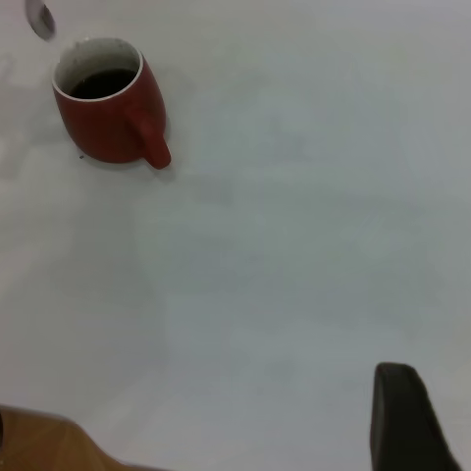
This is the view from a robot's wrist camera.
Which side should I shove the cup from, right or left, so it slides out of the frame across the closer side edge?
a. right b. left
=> a.
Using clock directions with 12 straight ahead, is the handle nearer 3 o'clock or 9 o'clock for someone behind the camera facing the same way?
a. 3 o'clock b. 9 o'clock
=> b.
